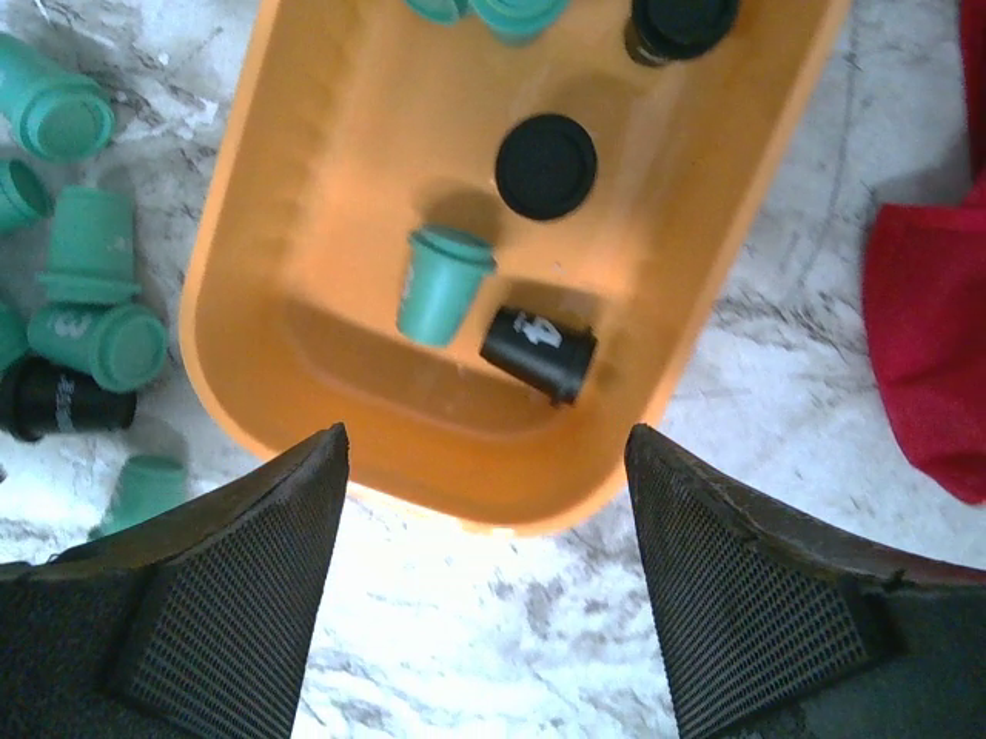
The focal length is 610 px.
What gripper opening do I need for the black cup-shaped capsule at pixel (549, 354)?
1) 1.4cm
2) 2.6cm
2) 2.6cm
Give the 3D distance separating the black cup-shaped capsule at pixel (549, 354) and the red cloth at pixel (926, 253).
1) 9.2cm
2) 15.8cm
2) 15.8cm
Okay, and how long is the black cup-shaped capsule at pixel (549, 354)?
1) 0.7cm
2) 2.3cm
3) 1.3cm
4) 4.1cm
4) 4.1cm
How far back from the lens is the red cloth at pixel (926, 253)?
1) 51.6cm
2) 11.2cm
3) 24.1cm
3) 24.1cm
